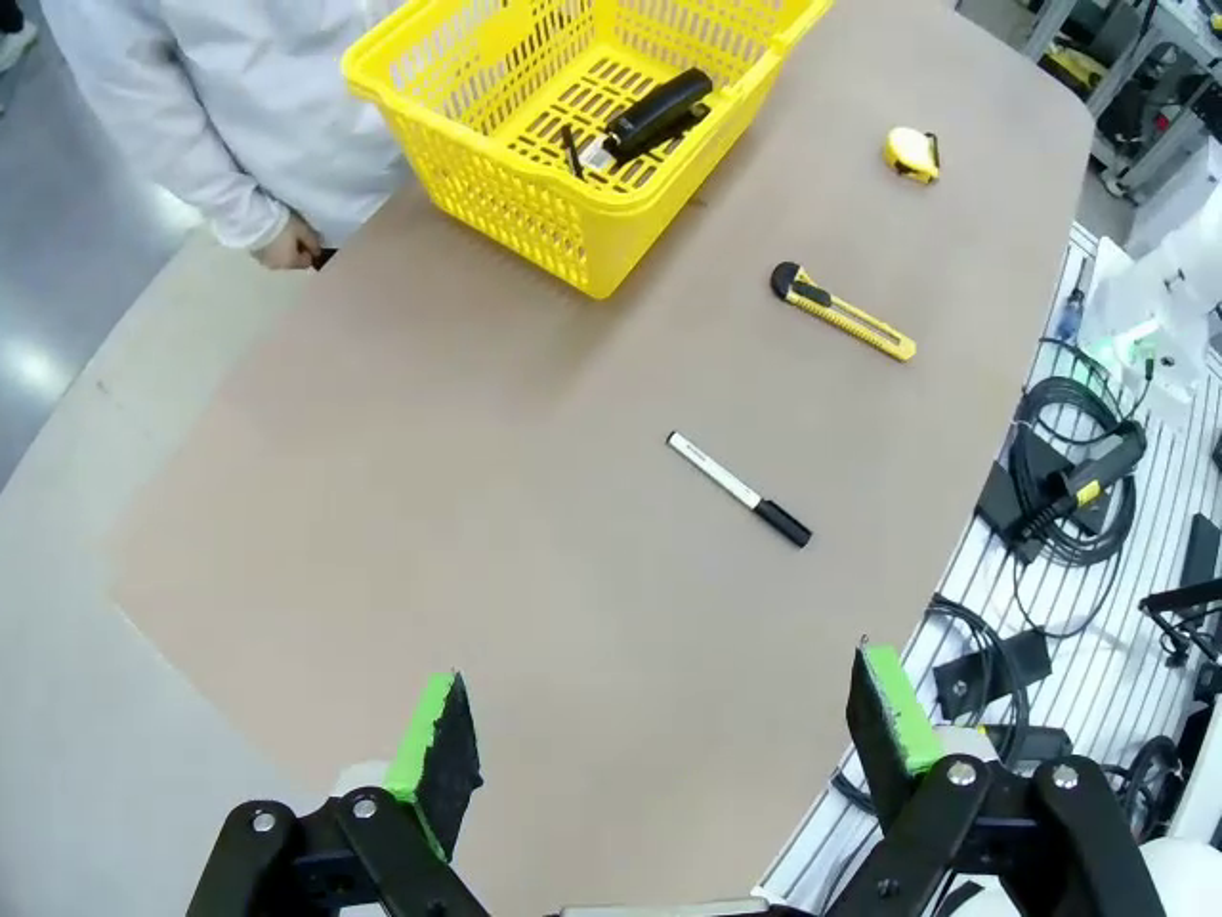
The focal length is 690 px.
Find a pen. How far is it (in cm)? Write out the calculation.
Location: (676, 440)
Edges: (671, 434), (807, 541)
Size in pixels = √((807 − 671)² + (541 − 434)²) = 173 px
True size ≈ 13.6 cm
Depth = focal length × true size / size in pixels = 690 × 13.6 / 173 = 54.2 cm
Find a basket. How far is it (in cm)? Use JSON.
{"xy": [478, 85], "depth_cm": 53.8}
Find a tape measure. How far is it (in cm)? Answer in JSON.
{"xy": [909, 151], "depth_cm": 62.0}
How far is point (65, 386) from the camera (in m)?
1.424
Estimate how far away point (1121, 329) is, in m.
0.732
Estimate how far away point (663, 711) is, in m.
0.489
